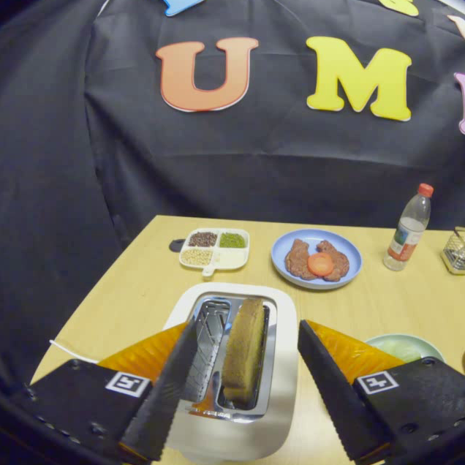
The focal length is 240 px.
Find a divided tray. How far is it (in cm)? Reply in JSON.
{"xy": [215, 248], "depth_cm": 53.3}
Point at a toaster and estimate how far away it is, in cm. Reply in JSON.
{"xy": [281, 364], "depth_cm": 14.8}
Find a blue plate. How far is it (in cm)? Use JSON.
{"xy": [316, 258], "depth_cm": 49.8}
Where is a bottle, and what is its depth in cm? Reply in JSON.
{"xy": [409, 227], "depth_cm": 42.1}
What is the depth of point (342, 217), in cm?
78.9
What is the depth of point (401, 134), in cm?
61.3
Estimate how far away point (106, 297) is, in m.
0.391
